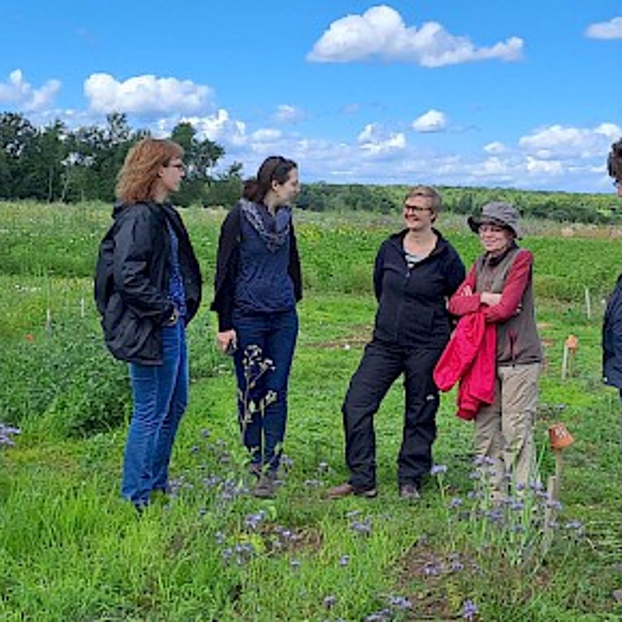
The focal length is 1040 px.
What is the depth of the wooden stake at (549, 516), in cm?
427.3
